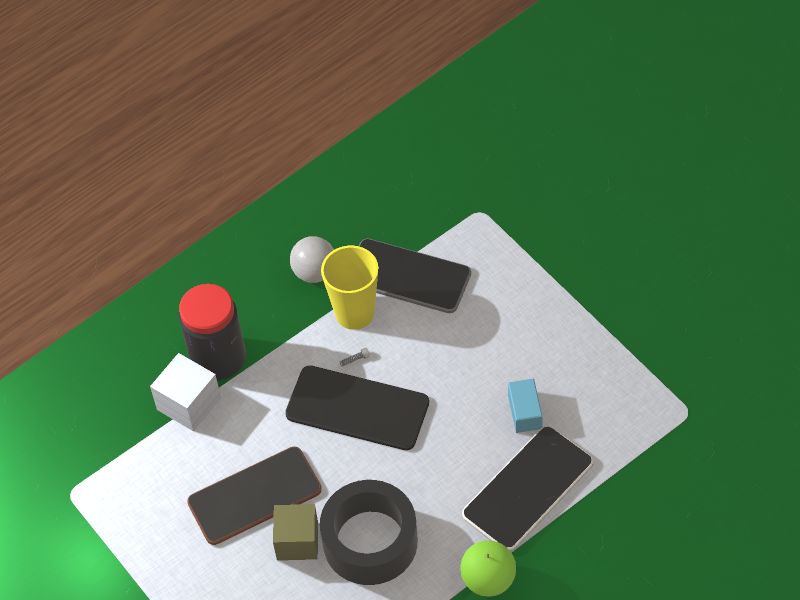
The estimated depth of the phone at [418, 276] from the camera is 241 centimeters.
Looking through the camera, the point at [338, 574] is about 220 centimeters away.
In camera coordinates, the jar at [212, 330] has a depth of 225 centimeters.
The point at [406, 212] and the point at [454, 597] are 53 centimeters apart.
The point at [406, 212] appears at a camera distance of 247 centimeters.
The point at [190, 347] lies at roughly 230 centimeters from the camera.
From where the picture was taken, the point at [338, 132] is about 364 centimeters away.
